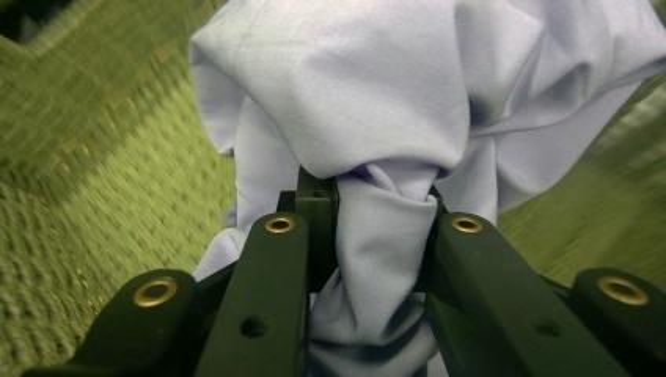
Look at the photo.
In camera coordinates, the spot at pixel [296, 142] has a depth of 8.0 cm.
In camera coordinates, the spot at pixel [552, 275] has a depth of 17.4 cm.
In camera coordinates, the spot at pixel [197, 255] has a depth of 22.4 cm.
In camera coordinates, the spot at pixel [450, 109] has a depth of 7.7 cm.
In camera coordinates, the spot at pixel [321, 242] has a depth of 8.4 cm.
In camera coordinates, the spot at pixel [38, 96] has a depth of 23.8 cm.
